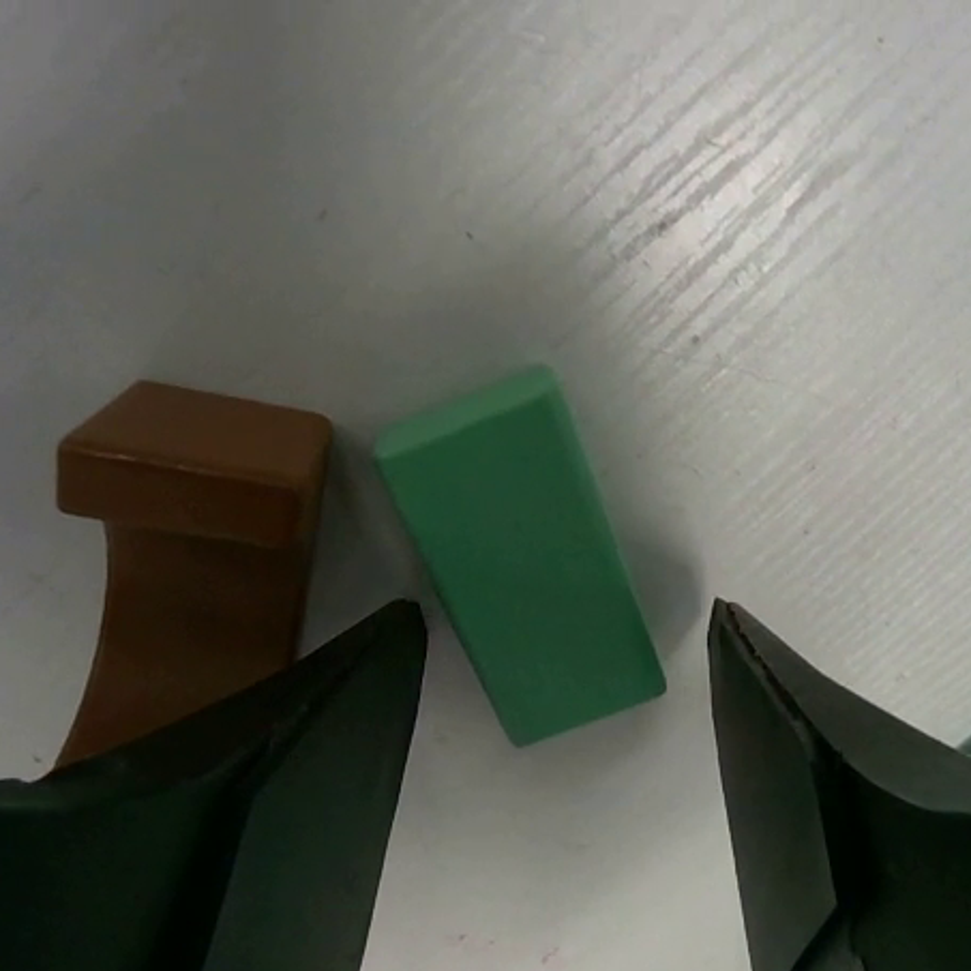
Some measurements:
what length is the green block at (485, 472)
about 6.0 centimeters
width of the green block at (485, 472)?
about 2.9 centimeters
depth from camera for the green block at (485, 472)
about 12.6 centimeters
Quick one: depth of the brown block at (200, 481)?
about 10.4 centimeters
